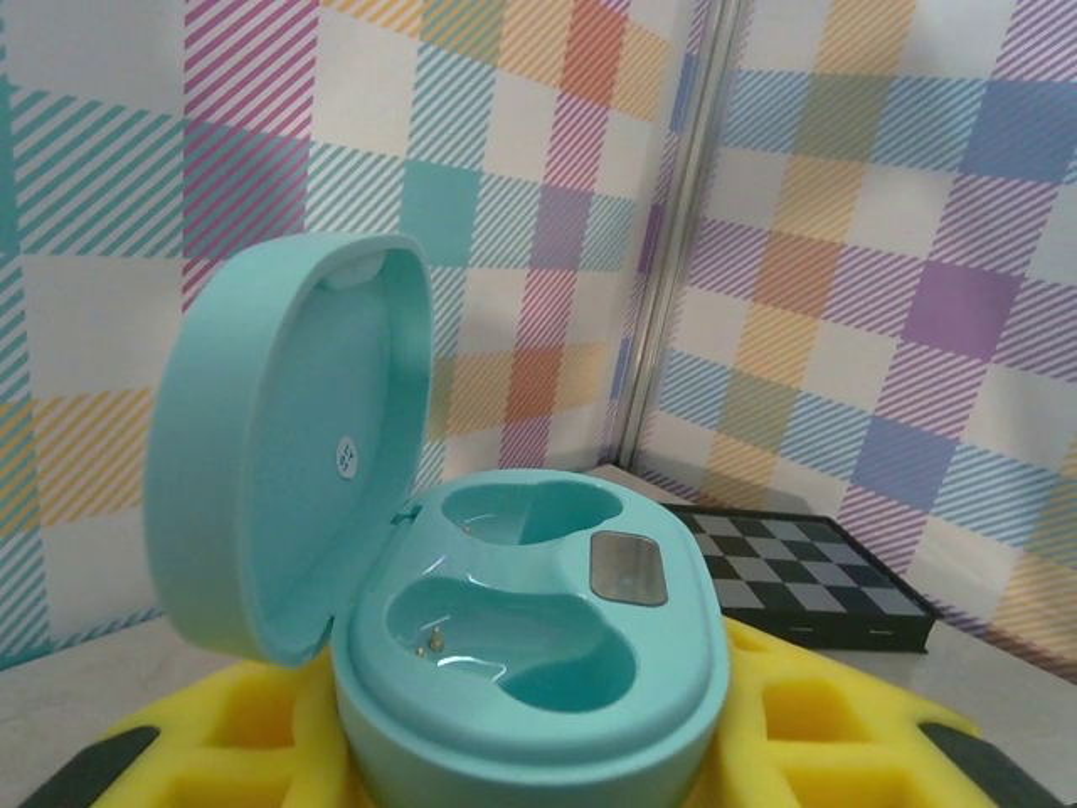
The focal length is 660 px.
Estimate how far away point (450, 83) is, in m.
0.546
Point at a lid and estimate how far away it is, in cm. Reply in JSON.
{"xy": [290, 413], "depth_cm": 7.1}
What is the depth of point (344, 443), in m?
0.086
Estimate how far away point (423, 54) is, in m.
0.520
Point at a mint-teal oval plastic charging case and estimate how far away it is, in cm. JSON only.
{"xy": [517, 621], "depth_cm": 7.0}
